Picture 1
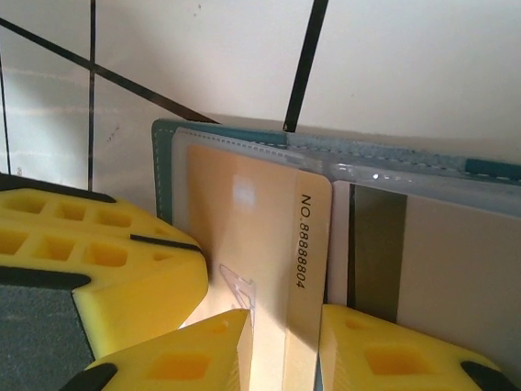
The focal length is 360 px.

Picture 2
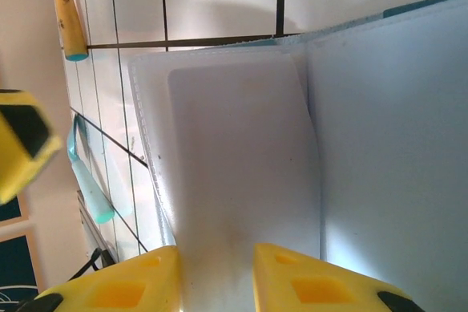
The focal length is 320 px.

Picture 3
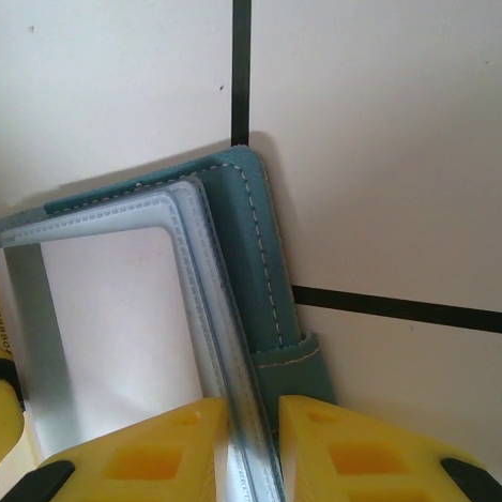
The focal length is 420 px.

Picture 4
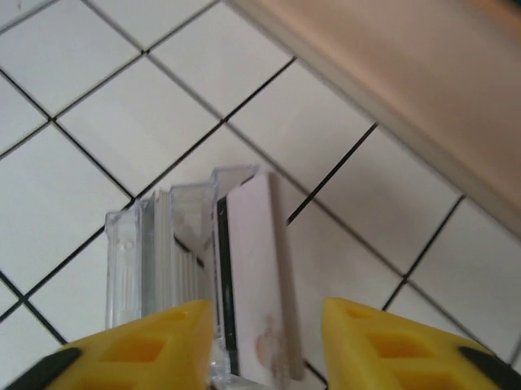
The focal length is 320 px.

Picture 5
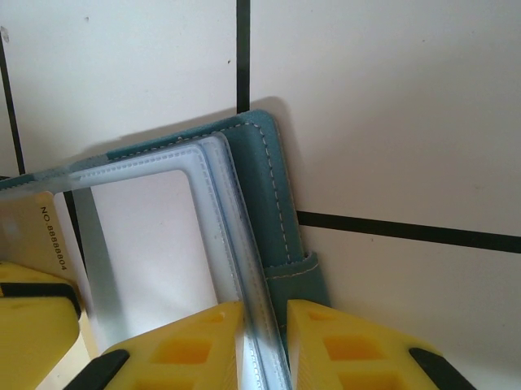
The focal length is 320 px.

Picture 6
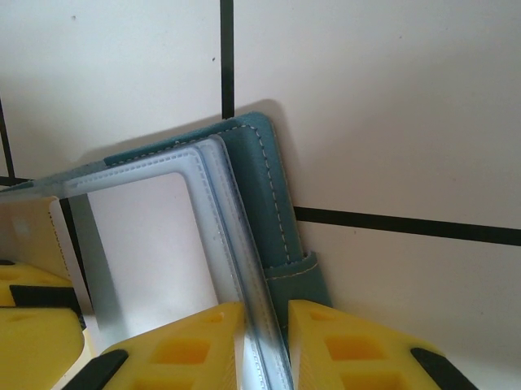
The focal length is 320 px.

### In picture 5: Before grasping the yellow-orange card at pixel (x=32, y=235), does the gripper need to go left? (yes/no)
yes

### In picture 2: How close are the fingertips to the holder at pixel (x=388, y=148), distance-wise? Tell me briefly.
About 2in from the holder at pixel (x=388, y=148).

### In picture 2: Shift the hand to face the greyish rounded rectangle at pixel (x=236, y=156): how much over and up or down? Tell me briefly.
Jog 0in right and 1in up.

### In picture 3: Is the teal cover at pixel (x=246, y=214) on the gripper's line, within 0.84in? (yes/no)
no

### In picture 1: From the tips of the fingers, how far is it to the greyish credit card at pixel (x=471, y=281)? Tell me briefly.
Something like 2in.

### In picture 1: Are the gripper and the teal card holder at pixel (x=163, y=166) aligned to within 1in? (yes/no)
no

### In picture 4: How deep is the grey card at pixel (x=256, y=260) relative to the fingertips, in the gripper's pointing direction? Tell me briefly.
About 2in, forward only.

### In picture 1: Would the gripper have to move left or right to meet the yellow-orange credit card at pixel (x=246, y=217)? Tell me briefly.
Should be left.

